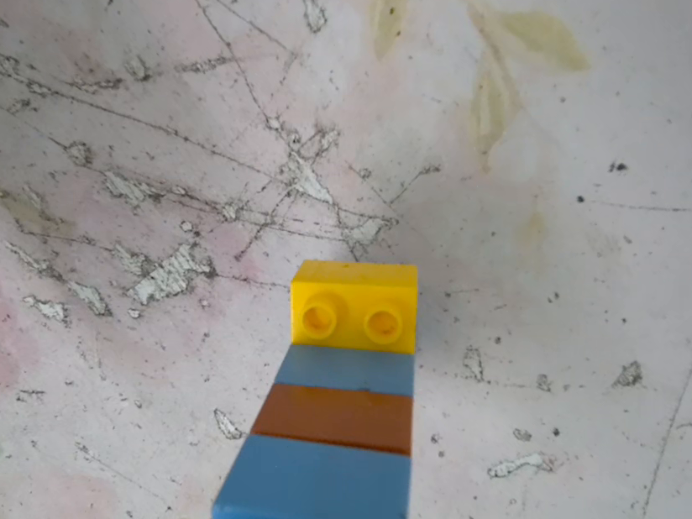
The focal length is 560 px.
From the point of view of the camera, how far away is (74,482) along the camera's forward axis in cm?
23.8

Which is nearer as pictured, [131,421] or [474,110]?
[474,110]

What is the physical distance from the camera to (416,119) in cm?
18.4

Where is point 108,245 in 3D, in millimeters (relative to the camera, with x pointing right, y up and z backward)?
(-90, 5, -207)

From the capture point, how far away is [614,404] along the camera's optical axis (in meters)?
0.20

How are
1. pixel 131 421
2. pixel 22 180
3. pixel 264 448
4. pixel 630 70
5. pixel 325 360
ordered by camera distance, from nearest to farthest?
pixel 264 448 < pixel 325 360 < pixel 630 70 < pixel 22 180 < pixel 131 421

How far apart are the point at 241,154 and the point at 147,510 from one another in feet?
0.49

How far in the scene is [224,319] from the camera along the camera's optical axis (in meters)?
0.21

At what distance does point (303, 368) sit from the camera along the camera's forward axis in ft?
0.41

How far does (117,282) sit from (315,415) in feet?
0.43

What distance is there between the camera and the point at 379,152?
188mm

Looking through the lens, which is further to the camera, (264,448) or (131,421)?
(131,421)

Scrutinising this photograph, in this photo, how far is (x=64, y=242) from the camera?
0.686ft

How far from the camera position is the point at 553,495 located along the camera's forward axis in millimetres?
213

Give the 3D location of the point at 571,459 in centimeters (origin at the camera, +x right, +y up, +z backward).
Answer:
(8.0, -6.7, -20.9)

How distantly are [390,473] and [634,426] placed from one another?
0.466 feet

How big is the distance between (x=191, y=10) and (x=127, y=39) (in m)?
0.03

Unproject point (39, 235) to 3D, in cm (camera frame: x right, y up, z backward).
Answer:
(-11.9, 0.9, -21.0)

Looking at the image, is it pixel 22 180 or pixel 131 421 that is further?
pixel 131 421

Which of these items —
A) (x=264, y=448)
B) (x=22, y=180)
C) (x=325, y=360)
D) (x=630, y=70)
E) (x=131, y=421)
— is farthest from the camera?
(x=131, y=421)

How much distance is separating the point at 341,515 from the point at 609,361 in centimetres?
14.2

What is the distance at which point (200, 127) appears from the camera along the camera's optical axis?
7.57 inches

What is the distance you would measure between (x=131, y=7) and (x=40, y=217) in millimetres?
81
